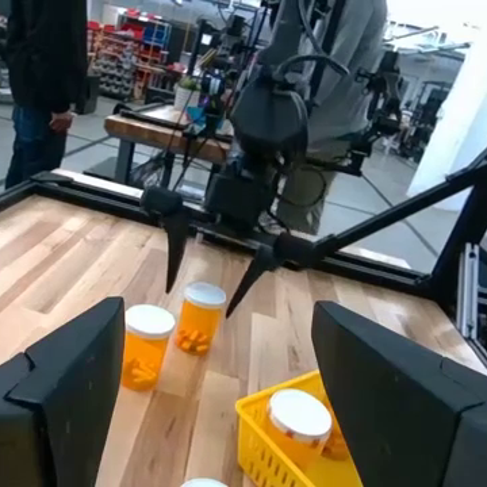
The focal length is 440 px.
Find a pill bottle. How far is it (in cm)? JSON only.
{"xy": [148, 318], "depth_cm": 38.4}
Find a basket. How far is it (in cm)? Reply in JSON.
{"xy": [268, 467], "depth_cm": 30.7}
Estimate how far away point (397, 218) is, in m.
0.714
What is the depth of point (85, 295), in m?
0.521
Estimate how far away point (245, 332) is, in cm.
52.5
